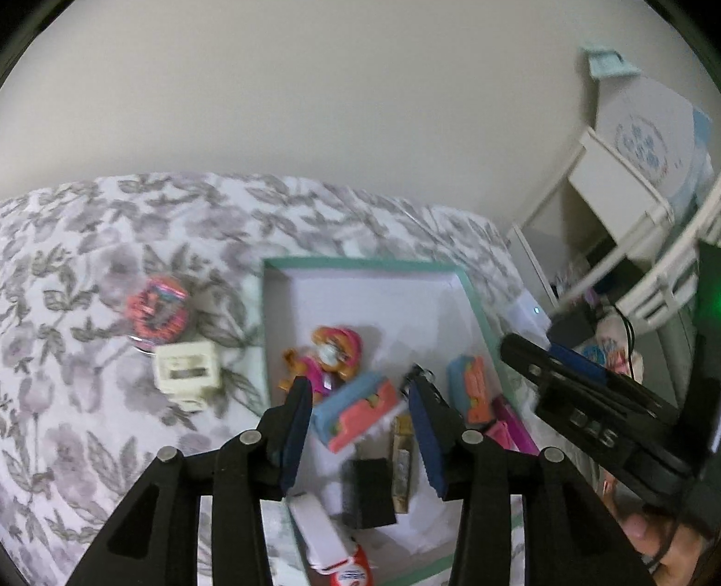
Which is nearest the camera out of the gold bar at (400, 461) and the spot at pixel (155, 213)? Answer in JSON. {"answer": "gold bar at (400, 461)"}
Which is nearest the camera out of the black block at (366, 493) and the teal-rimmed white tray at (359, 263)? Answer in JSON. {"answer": "black block"}
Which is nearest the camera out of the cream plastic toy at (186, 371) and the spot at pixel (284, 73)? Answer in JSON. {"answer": "cream plastic toy at (186, 371)"}
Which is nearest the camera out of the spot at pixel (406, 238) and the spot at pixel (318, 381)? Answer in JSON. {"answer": "spot at pixel (318, 381)"}
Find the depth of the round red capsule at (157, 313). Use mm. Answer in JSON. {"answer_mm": 194}
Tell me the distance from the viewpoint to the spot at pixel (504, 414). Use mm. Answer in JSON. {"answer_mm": 241}
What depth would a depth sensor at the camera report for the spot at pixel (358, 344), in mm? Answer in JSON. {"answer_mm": 221}
